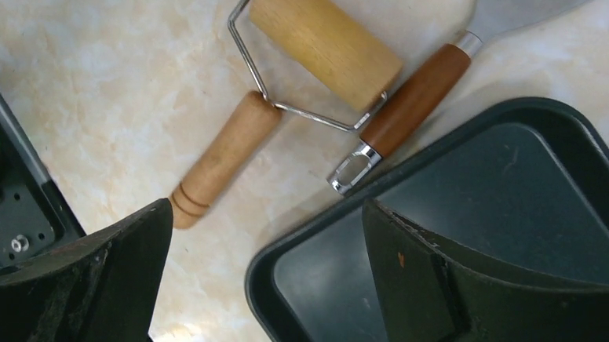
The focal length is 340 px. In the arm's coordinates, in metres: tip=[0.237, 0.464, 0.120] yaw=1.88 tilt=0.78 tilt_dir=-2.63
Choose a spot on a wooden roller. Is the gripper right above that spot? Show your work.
Wooden roller: pixel (323, 39)
Going straight down, the gripper lands at: (296, 170)
Offset right in the picture ≈ 0.020 m
Offset up in the picture ≈ 0.083 m
Picture right, in the arm's axes = (cos(yaw), sin(yaw)) = (cos(1.88), sin(1.88)) = (-0.304, 0.953)
Picture up, in the arm's axes = (-sin(yaw), cos(yaw)) = (-0.953, -0.304)
Move = offset right · picture right + offset up · picture up = 0.020 · (-0.304, 0.953) + 0.083 · (-0.953, -0.304) = (-0.085, -0.006) m
Target = tip + move = (0.237, 0.464) + (-0.085, -0.006) = (0.152, 0.458) m
Length of the move = √((-0.085)² + (-0.006)²) = 0.085 m
Lined up (within 0.02 m)? 0.085 ≥ 0.02, so no
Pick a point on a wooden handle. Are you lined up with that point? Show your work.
Wooden handle: pixel (254, 120)
Going straight down, the gripper lands at: (296, 170)
Offset right in the picture ≈ -0.023 m
Offset up in the picture ≈ 0.037 m
Picture right, in the arm's axes = (cos(yaw), sin(yaw)) = (cos(1.88), sin(1.88)) = (-0.304, 0.953)
Picture up, in the arm's axes = (-sin(yaw), cos(yaw)) = (-0.953, -0.304)
Move = offset right · picture right + offset up · picture up = -0.023 · (-0.304, 0.953) + 0.037 · (-0.953, -0.304) = (-0.028, -0.033) m
Target = tip + move = (0.237, 0.464) + (-0.028, -0.033) = (0.209, 0.431) m
Length of the move = √((-0.028)² + (-0.033)²) = 0.043 m
Lined up (within 0.02 m)? 0.043 ≥ 0.02, so no
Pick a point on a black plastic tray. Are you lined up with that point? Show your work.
Black plastic tray: pixel (501, 188)
Going straight down, the gripper lands at: (296, 170)
Offset right in the picture ≈ 0.136 m
Offset up in the picture ≈ -0.007 m
Picture right, in the arm's axes = (cos(yaw), sin(yaw)) = (cos(1.88), sin(1.88)) = (-0.304, 0.953)
Picture up, in the arm's axes = (-sin(yaw), cos(yaw)) = (-0.953, -0.304)
Move = offset right · picture right + offset up · picture up = 0.136 · (-0.304, 0.953) + (-0.007) · (-0.953, -0.304) = (-0.035, 0.132) m
Target = tip + move = (0.237, 0.464) + (-0.035, 0.132) = (0.202, 0.596) m
Length of the move = √((-0.035)² + 0.132²) = 0.137 m
Lined up (within 0.02 m)? 0.137 ≥ 0.02, so no
